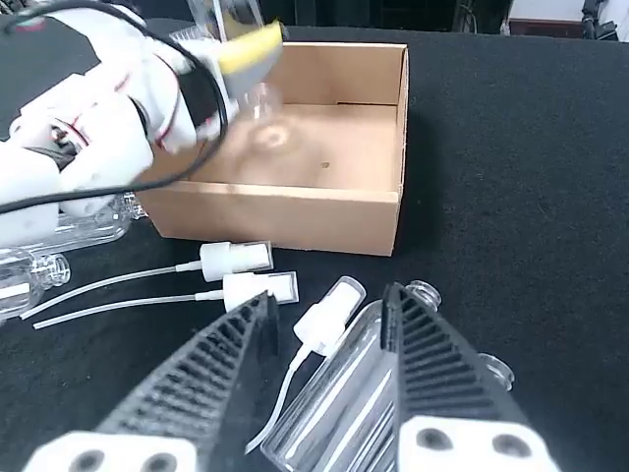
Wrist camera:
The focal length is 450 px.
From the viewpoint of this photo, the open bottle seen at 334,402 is 21 centimetres away.
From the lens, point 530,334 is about 24 centimetres away.
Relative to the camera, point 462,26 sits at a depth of 138 centimetres.
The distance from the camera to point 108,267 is 28 centimetres.
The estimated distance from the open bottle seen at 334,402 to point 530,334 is 11 centimetres.
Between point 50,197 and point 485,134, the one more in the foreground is point 50,197.
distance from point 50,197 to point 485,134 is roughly 28 centimetres
